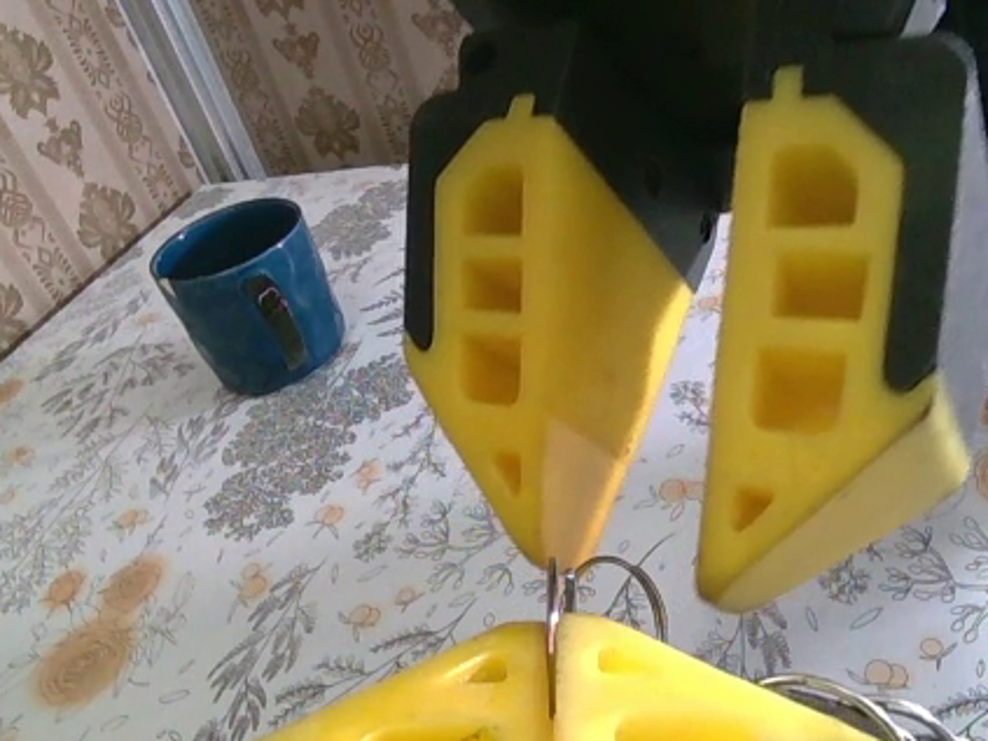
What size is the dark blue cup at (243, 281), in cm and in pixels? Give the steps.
True span ≈ 11.5 cm
Edge pixels: (214, 214), (287, 384)
Span in pixels = √((287 − 214)² + (384 − 214)²) = 185 px
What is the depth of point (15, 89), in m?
0.691
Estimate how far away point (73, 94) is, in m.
0.740
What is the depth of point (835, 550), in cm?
11.2
